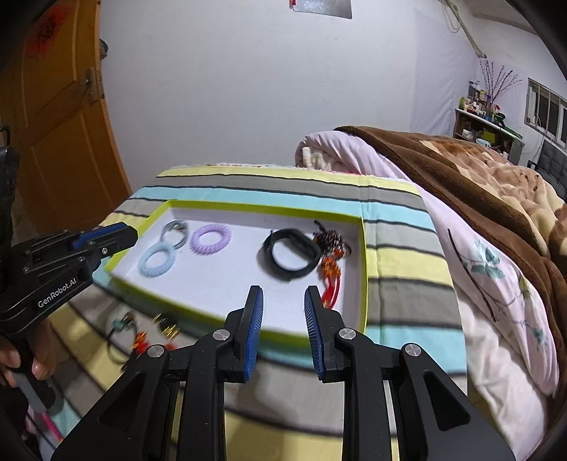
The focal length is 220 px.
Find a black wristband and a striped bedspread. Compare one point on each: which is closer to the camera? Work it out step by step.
Black wristband: at (298, 239), depth ≈ 24.6 cm
Striped bedspread: at (286, 415), depth ≈ 12.4 cm
Comparison: 12.4 < 24.6
Answer: striped bedspread
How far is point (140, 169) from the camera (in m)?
1.144
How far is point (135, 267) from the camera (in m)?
0.238
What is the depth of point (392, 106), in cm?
125.9
